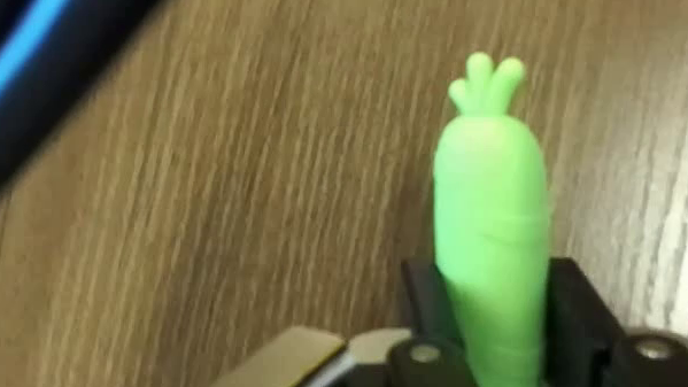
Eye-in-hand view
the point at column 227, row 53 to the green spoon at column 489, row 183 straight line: 9.6 cm
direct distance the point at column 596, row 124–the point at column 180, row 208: 10.6 cm
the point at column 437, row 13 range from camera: 21.7 cm
